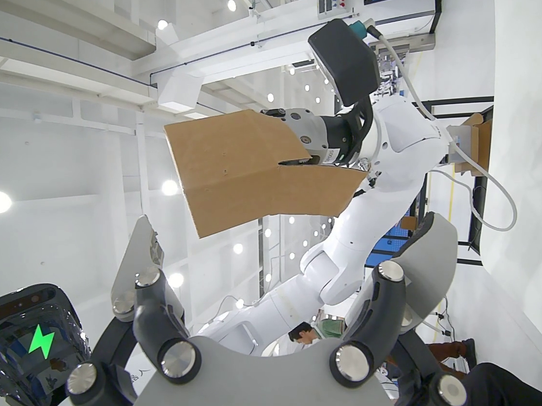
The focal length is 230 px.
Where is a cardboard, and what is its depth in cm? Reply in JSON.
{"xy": [227, 158], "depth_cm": 18.6}
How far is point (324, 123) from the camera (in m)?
0.256
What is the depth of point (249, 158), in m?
0.188
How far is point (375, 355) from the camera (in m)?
0.061
